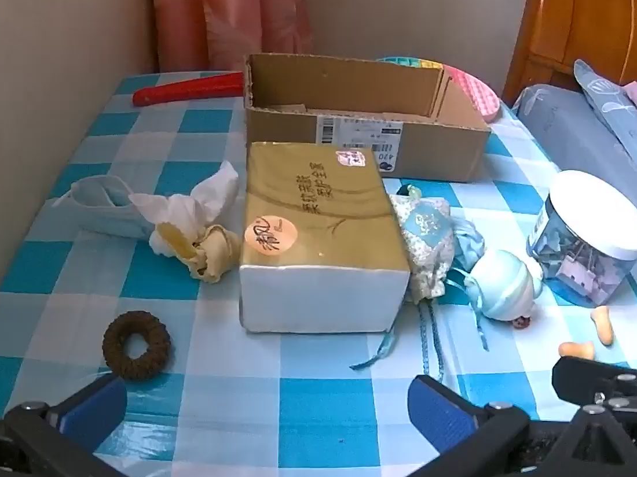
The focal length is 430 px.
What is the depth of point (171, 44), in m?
0.633
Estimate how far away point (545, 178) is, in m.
0.405
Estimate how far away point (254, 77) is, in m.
0.427
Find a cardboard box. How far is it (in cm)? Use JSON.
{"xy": [322, 254], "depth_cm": 22.9}
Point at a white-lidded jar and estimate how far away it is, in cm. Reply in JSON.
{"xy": [589, 236], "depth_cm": 24.5}
